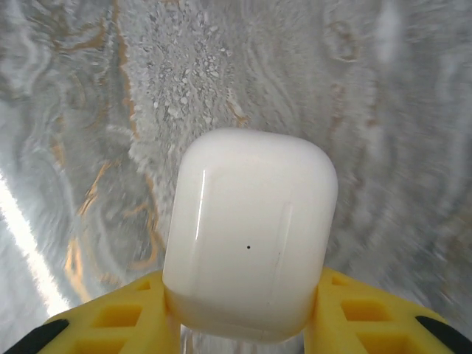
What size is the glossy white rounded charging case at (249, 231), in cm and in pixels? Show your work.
True size ≈ 5.6 cm
Edges: (232, 337), (266, 132)
Size in pixels = sqrt((266 - 232)^2 + (337 - 132)^2) = 208 px
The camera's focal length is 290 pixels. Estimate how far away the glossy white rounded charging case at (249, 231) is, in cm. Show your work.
Depth = focal length * true size / size in pixels = 290 * 5.6 / 208 = 7.8 cm
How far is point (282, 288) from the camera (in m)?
0.07
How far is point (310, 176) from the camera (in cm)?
7.3
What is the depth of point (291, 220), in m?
0.07
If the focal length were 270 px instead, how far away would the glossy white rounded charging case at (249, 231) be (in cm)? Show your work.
Depth = focal length * true size / size in pixels = 270 * 5.6 / 208 = 7.3 cm
